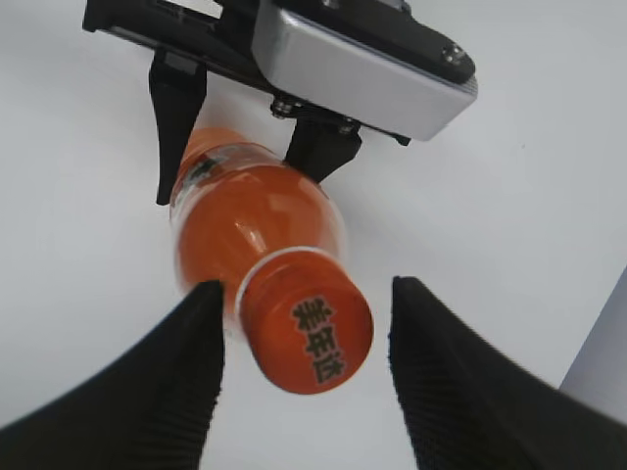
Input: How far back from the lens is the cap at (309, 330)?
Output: 4.4 inches.
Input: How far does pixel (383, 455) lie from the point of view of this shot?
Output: 16.5 inches.
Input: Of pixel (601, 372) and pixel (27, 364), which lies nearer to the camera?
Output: Pixel (27, 364).
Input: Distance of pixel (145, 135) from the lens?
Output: 12.3 inches.
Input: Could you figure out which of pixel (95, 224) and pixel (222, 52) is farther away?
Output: Pixel (95, 224).
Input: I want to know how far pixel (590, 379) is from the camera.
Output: 19.7 inches.
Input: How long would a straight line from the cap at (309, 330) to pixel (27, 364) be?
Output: 11.6 inches.
